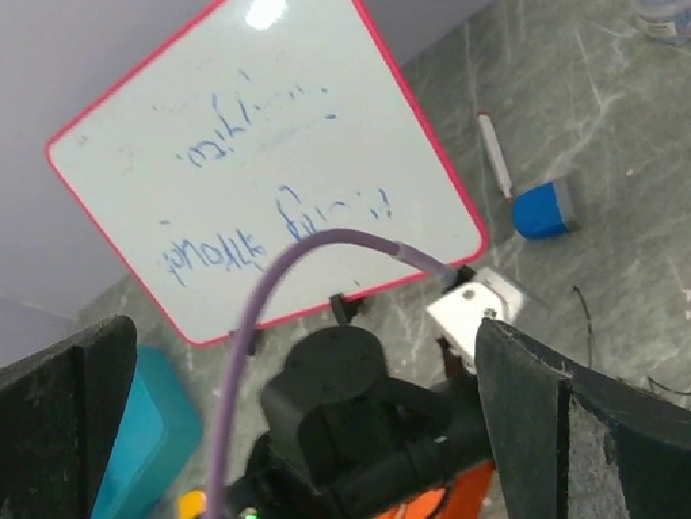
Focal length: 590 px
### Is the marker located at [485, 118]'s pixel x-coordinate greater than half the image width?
Yes

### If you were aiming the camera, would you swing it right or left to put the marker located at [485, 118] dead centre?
Right

